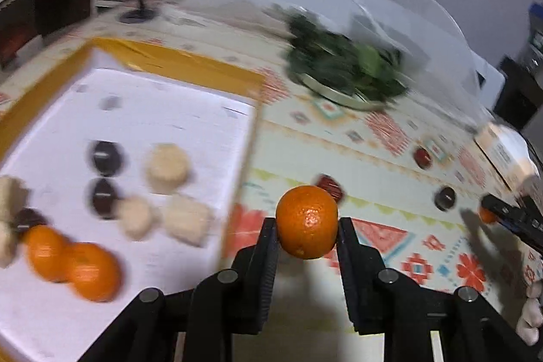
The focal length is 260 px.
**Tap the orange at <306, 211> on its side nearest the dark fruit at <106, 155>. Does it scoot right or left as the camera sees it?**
right

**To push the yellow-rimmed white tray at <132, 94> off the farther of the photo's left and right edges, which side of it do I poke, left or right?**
left

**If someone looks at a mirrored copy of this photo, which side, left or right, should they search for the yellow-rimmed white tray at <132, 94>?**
right

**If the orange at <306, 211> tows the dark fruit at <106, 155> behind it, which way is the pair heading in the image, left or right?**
right

